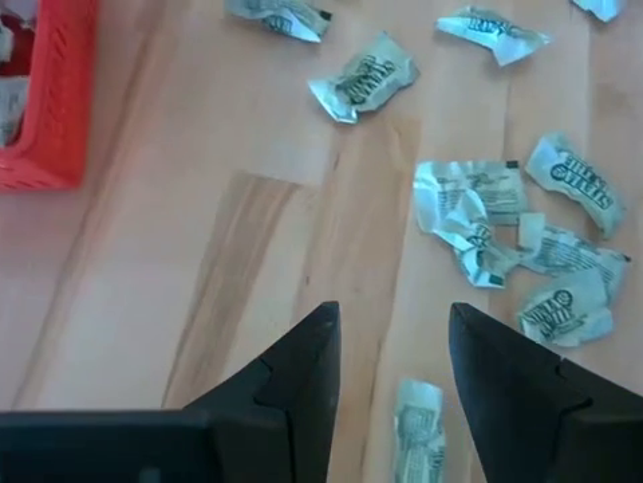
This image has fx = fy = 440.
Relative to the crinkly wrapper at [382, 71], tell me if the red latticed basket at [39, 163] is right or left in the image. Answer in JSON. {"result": "left"}
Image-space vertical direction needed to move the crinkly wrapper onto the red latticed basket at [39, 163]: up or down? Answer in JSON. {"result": "down"}
